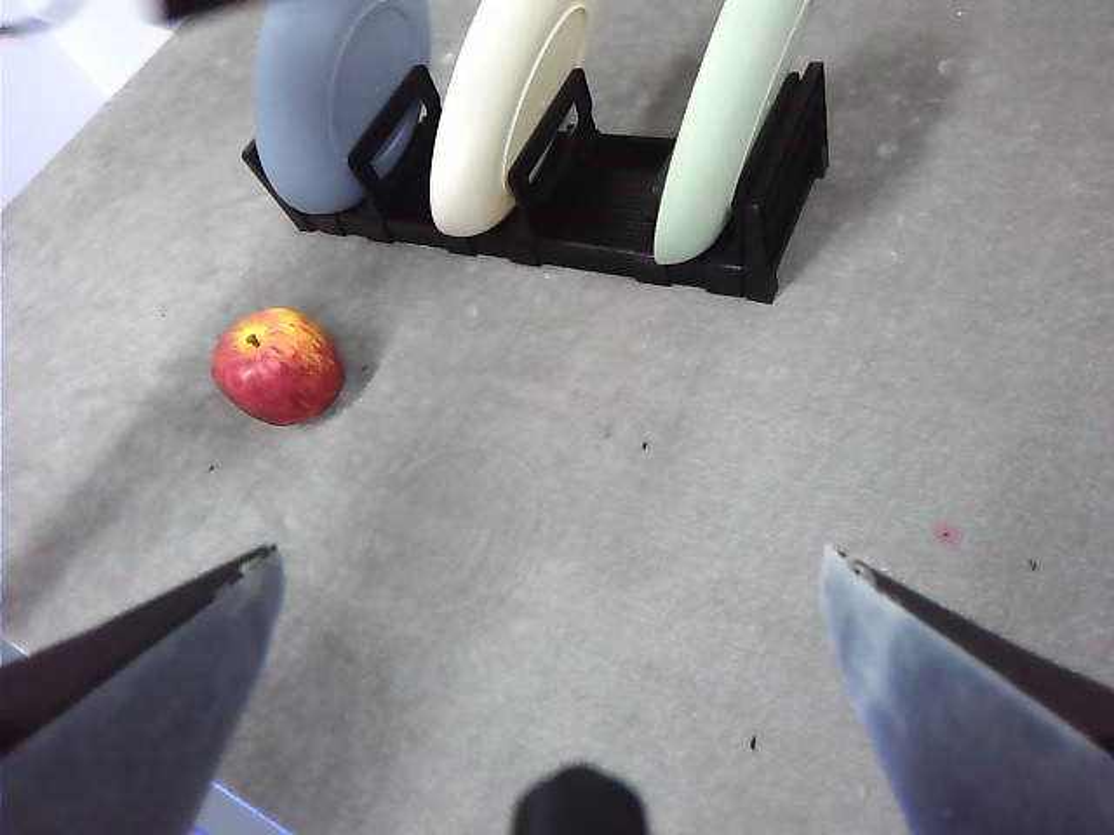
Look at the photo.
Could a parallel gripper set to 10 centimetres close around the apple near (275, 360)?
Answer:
yes
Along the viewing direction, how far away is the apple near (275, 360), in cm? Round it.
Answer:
48 centimetres
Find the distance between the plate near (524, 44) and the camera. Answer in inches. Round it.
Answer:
16 inches
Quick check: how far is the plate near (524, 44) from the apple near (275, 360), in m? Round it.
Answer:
0.24 metres
